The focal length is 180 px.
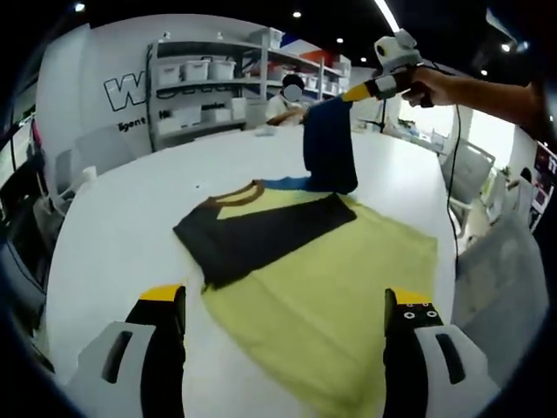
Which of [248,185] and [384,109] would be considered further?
[384,109]

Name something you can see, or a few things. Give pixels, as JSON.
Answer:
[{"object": "outstretched bare forearm", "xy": [492, 94]}]

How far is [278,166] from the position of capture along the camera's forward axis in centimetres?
56.9

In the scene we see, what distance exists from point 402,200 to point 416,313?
0.448m

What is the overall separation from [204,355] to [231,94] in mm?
3188

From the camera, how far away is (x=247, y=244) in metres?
0.277

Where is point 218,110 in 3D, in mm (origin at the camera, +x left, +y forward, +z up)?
(820, 2029, 1252)

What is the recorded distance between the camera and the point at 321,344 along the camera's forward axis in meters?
0.152

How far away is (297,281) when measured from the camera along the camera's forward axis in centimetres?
22.4

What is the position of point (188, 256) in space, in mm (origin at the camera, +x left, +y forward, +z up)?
(142, 248, -73)

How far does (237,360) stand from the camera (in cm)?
13.4

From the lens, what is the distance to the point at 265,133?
1.002 metres

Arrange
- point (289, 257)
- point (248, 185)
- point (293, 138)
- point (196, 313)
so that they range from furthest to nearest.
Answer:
point (293, 138), point (248, 185), point (289, 257), point (196, 313)

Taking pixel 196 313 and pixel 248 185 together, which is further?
pixel 248 185

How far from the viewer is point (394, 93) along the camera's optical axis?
0.217 meters

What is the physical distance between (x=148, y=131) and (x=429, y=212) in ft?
9.019

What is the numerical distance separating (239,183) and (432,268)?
465 mm

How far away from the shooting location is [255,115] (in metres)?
1.845
